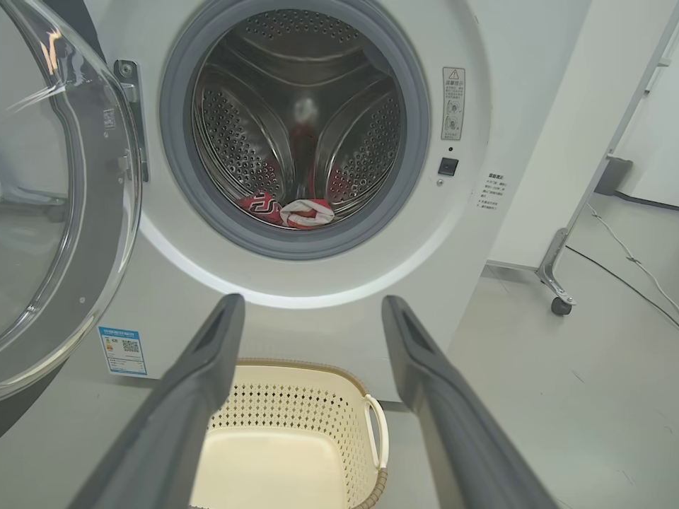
The direct distance between the surface at <515, 227> and the surface at <272, 249> works out to 94.0 cm.
For the surface at <320, 85> versus the surface at <515, 227>, the deeper object is the surface at <515, 227>.
The camera is separated from the surface at <390, 265> by 51.1 cm.
The surface at <488, 217> sits 47.6 cm from the camera.
The depth of the surface at <272, 249> is 51.2 cm.
The depth of the surface at <411, 162> is 45.1 cm.
